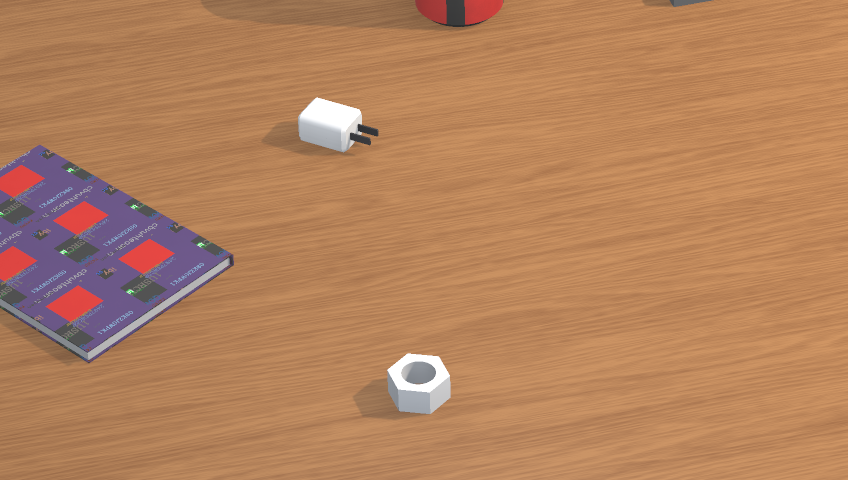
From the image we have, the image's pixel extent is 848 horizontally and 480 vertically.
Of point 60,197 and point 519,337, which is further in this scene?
point 60,197

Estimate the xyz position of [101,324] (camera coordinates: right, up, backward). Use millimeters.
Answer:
(-232, -61, -1944)

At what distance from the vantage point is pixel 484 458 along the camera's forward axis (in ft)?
6.034

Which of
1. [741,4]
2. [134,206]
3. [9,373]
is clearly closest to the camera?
[9,373]

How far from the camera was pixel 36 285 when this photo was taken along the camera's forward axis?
77.97 inches

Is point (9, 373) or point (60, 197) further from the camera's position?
point (60, 197)

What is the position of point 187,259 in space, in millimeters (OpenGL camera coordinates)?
(-175, -14, -2000)

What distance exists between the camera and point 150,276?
198.5 centimetres

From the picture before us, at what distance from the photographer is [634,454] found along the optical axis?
1.839m

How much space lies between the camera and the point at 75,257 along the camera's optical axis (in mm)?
2005

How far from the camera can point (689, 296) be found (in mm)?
1969

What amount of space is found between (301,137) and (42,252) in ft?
0.779

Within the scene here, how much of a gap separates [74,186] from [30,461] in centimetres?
29.7

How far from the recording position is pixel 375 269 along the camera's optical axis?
78.85 inches

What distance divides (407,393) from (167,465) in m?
0.172

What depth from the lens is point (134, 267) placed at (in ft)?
6.543

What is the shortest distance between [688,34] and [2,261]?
609 millimetres
